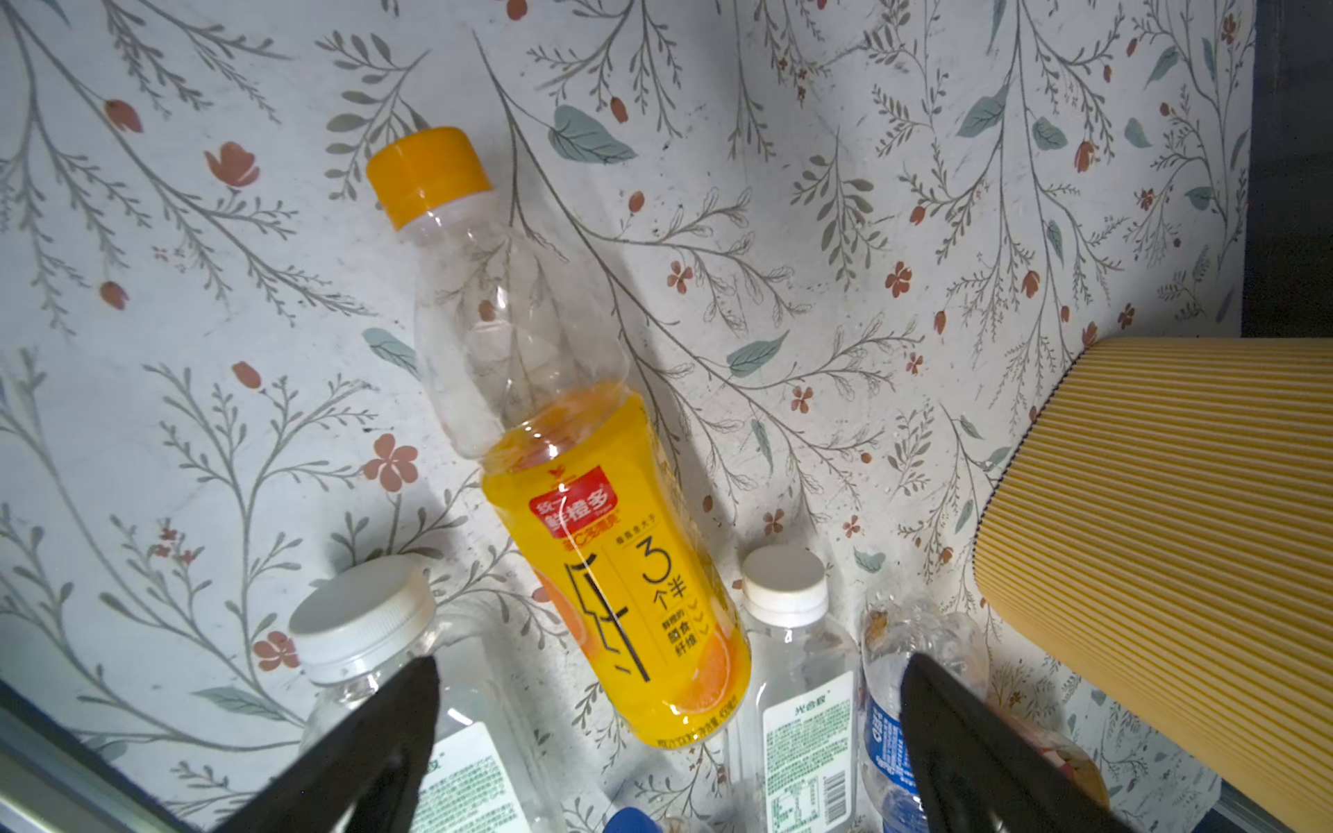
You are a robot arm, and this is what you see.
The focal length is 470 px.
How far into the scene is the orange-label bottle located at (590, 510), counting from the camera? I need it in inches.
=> It's 6 inches away.
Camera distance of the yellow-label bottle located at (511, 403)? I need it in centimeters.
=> It's about 14 centimeters away.
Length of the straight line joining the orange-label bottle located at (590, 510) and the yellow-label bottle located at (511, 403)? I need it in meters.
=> Straight line: 0.04 meters.
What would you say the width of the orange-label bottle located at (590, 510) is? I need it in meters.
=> 0.05 meters
